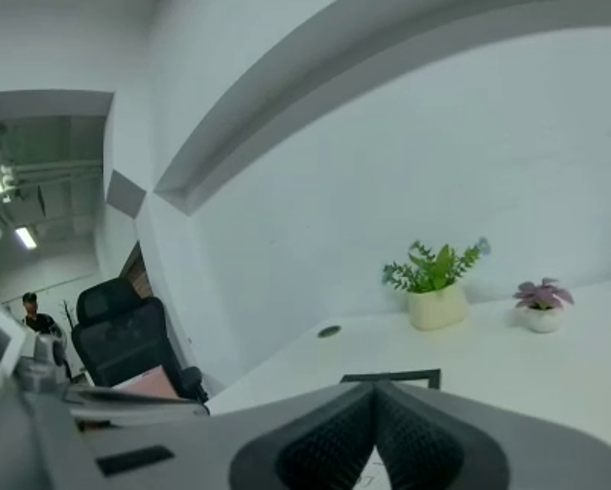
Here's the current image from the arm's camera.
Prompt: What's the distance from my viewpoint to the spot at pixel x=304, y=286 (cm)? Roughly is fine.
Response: 75 cm

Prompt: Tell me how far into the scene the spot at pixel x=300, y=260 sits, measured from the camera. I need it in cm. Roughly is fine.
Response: 74 cm

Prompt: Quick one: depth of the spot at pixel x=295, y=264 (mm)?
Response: 759 mm

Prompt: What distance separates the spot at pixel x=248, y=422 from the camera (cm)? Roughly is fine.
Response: 7 cm

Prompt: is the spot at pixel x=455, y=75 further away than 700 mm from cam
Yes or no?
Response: No

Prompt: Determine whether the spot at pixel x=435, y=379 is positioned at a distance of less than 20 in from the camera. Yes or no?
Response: Yes

